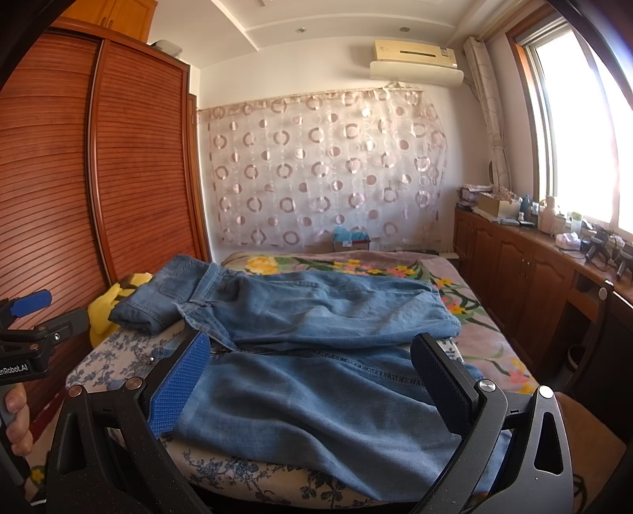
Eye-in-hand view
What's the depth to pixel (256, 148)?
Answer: Roughly 204.4 centimetres.
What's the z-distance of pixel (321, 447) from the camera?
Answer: I'd say 18.2 centimetres.
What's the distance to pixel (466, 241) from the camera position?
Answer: I'd say 179.2 centimetres.
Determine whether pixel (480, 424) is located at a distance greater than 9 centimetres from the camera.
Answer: no
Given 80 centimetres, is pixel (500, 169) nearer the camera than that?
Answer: no
